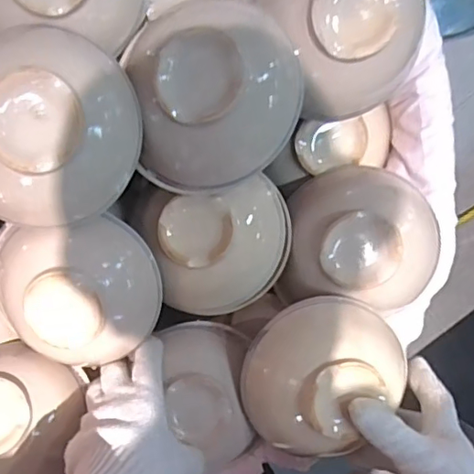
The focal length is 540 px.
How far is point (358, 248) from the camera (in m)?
0.44
